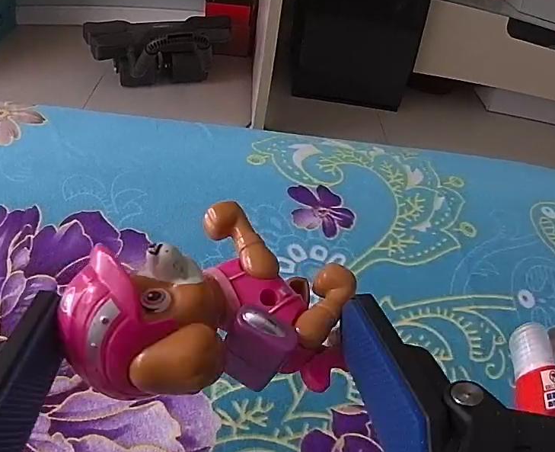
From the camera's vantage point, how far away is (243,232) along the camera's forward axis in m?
0.130

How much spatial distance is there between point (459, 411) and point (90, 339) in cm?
7.6

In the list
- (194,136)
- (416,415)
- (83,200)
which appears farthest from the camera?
(194,136)

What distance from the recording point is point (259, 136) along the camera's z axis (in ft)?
1.193

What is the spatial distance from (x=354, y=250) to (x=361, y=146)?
0.378 ft

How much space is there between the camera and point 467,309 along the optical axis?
10.86 inches

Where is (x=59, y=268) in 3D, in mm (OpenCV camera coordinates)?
(-125, 27, 249)

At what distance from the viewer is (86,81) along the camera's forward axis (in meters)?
1.159

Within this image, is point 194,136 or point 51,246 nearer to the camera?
point 51,246

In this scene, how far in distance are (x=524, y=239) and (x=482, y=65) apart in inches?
43.50

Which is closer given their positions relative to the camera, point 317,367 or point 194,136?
point 317,367

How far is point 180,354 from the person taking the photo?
0.098 metres

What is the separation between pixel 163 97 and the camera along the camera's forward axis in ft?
3.768

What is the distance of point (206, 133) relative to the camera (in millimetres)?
356

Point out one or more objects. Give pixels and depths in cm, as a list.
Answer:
- pink-helmeted brown plastic toy pup [192,322]: 10.5 cm

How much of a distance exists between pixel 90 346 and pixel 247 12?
4.362ft

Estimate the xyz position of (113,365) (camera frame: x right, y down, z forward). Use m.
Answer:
(-0.035, 0.032, 0.097)

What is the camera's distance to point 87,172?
1.006 feet
